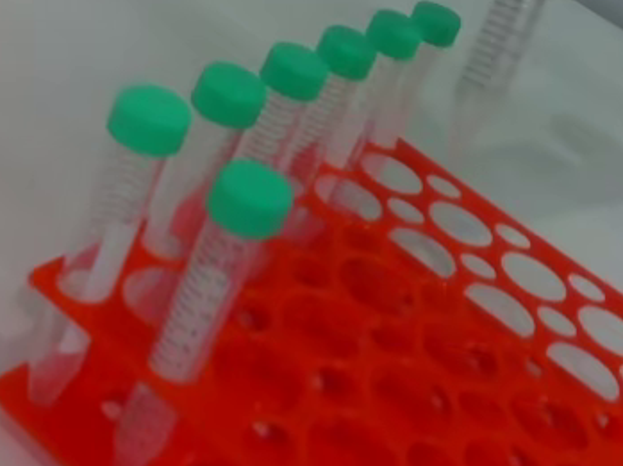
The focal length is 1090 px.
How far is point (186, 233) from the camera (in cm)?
34.5
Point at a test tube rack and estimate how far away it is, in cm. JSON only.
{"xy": [418, 365], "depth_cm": 35.7}
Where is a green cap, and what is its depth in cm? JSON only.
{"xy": [149, 120], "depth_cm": 29.1}
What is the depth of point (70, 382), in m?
0.34
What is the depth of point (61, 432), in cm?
33.6
